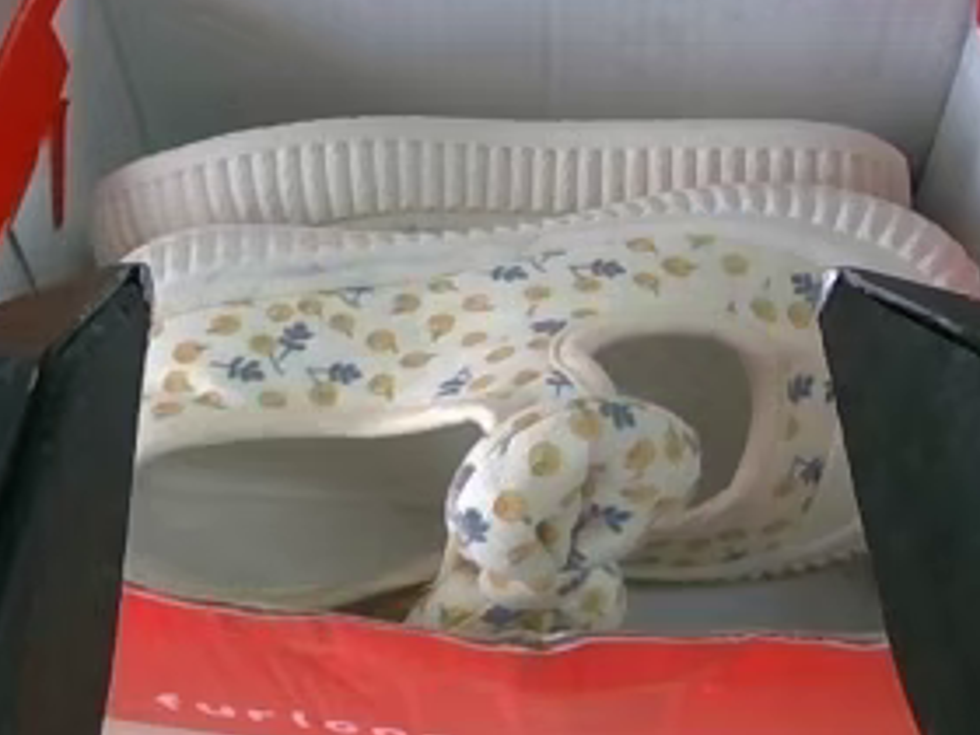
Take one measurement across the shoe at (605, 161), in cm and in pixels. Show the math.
Physical size ~ 15.7 cm
Edge pixels: (93, 200), (882, 141)
Size in the image = sqrt((882 - 93)**2 + (200 - 141)**2) = 791 px
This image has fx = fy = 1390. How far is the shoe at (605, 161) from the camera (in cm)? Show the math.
Depth = focal length * physical size / size in the image = 1390 * 15.7 / 791 = 27.6 cm
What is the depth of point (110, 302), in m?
0.089
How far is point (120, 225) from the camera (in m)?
0.282
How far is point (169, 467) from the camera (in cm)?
25.1
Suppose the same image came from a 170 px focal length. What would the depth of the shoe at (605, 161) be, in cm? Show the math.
Depth = focal length * physical size / size in the image = 170 * 15.7 / 791 = 3.4 cm
